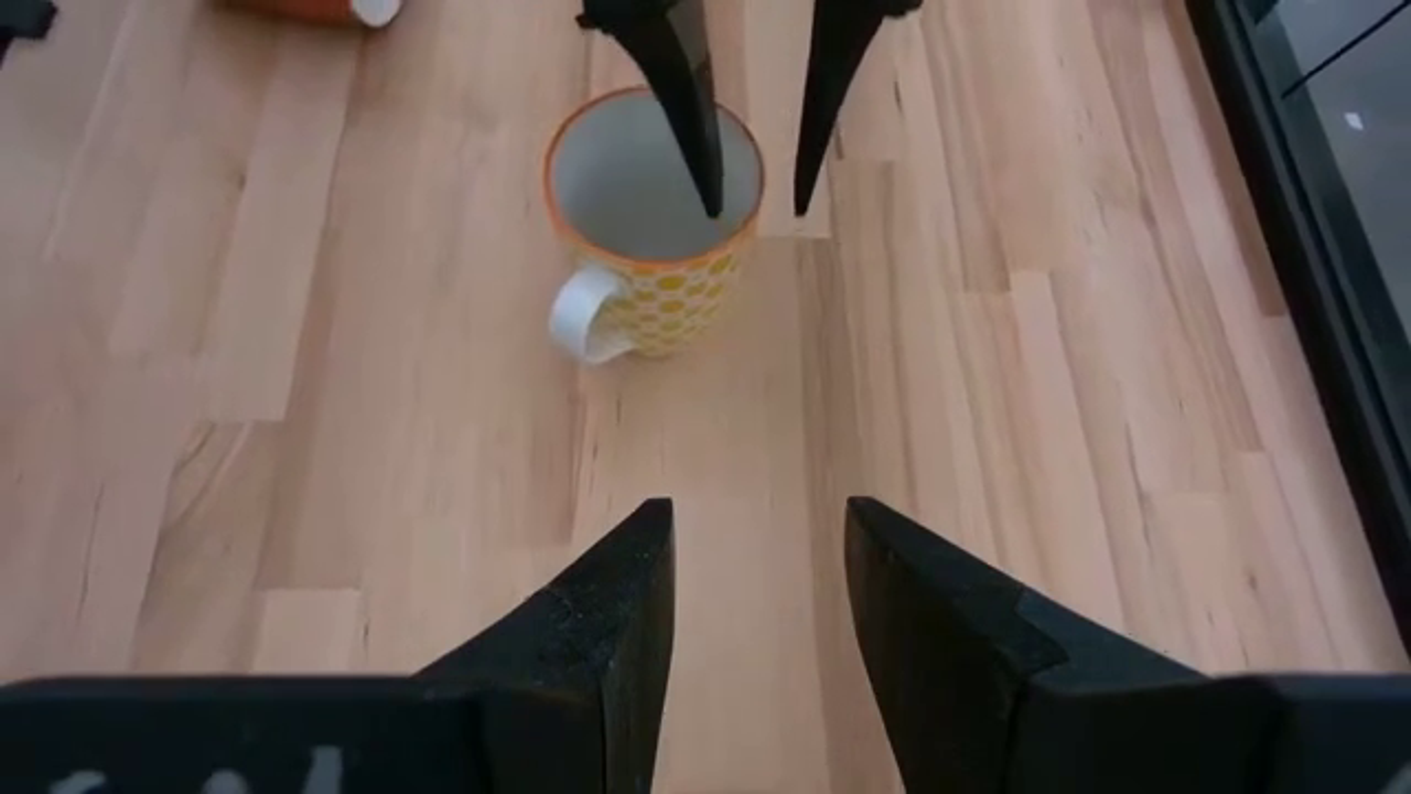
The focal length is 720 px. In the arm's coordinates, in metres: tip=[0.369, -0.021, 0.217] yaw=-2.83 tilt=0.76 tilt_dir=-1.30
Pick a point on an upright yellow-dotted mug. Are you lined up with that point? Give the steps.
Upright yellow-dotted mug: pixel (653, 226)
Spot straight below the gripper: (705, 645)
Error right in the image ≈ -0.026 m
Error up in the image ≈ 0.166 m
Image right, in the arm's axes = (cos(yaw), sin(yaw)) = (cos(-2.83), sin(-2.83)) = (-0.952, -0.307)
Image up, in the arm's axes = (-sin(yaw), cos(yaw)) = (0.307, -0.952)
Move = error right × image right + error up × image up = -0.026 × (-0.952, -0.307) + 0.166 × (0.307, -0.952) = (0.076, -0.150) m
Goal = tip + move = (0.369, -0.021) + (0.076, -0.150) = (0.445, -0.171) m
Length of the move = √(0.076² + (-0.150)²) = 0.168 m
Lined up (within 0.02 m)? 0.168 ≥ 0.02, so no
